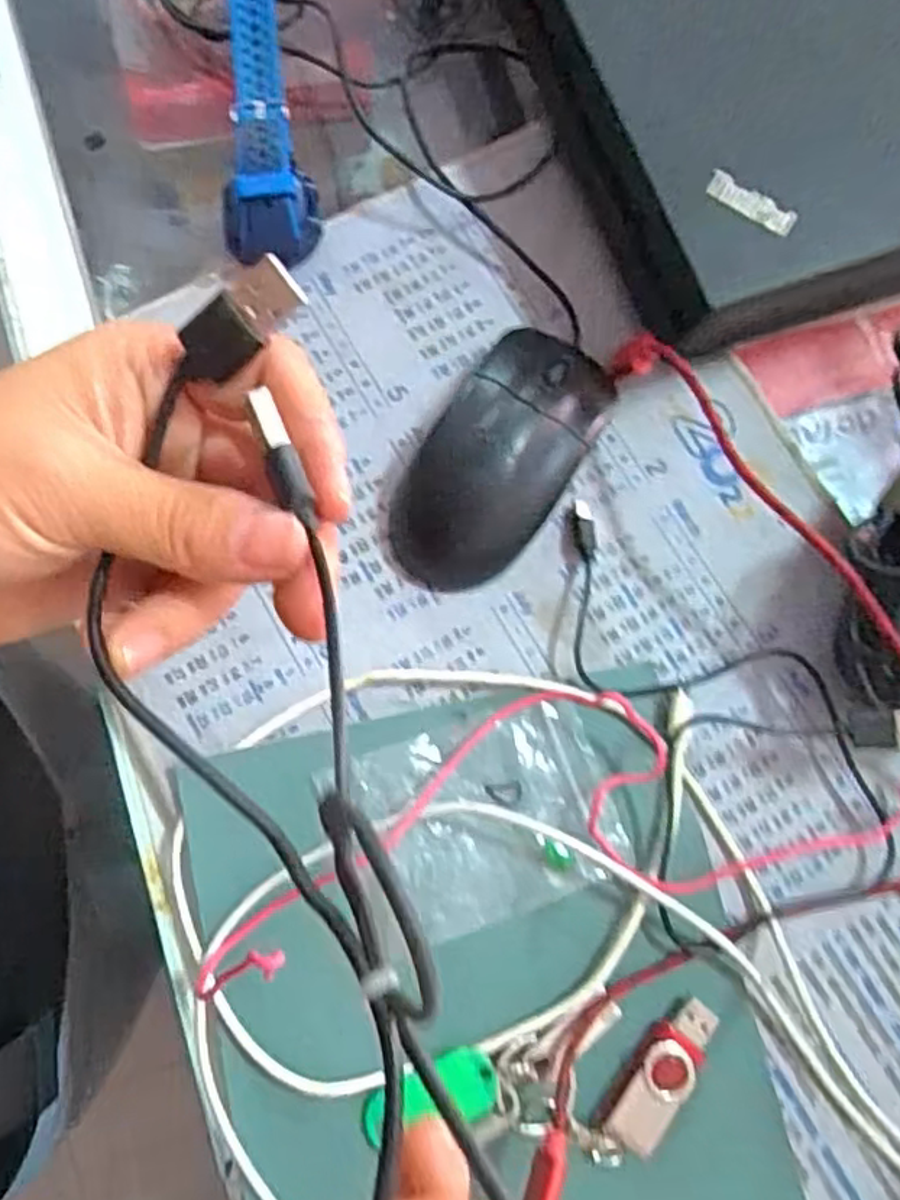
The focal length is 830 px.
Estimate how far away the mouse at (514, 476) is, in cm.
32.8
